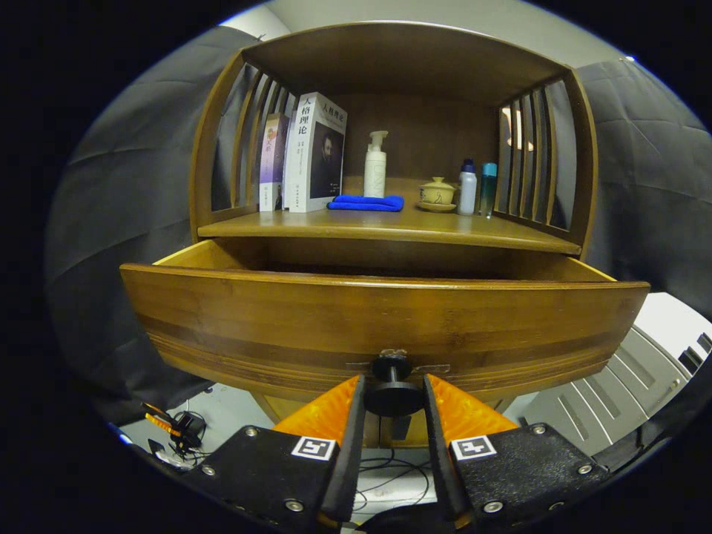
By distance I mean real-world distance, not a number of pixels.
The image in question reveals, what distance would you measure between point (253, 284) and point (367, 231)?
0.148m

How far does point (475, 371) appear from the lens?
15.2 centimetres

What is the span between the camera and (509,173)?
1.487 ft

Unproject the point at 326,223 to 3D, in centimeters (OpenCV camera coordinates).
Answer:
(-3.7, -6.0, 29.1)

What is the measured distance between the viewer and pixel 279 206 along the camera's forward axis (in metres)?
0.469

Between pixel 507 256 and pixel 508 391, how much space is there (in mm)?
331

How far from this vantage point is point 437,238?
0.837ft

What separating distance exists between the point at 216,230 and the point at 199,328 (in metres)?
0.173

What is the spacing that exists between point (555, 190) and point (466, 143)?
0.312 meters

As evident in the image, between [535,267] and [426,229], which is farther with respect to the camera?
[535,267]

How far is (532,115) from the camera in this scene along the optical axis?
28.2 cm

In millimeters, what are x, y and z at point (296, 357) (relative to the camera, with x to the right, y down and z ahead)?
(-47, 75, 166)

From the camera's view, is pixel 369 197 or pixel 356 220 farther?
pixel 369 197

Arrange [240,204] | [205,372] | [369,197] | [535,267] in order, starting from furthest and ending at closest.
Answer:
[369,197] → [240,204] → [535,267] → [205,372]

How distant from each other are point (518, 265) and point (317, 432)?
1.406 feet

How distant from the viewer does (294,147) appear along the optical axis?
0.374 metres

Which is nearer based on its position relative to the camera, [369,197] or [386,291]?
[386,291]

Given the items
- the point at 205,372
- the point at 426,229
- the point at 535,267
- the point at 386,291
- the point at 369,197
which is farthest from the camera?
the point at 369,197

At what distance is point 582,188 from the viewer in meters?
0.201

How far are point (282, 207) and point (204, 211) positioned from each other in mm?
185

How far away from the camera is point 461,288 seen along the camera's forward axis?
13.5cm

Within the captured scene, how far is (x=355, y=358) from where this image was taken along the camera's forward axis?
15.9 centimetres

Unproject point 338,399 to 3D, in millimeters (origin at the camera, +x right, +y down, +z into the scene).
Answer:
(-12, 79, 109)
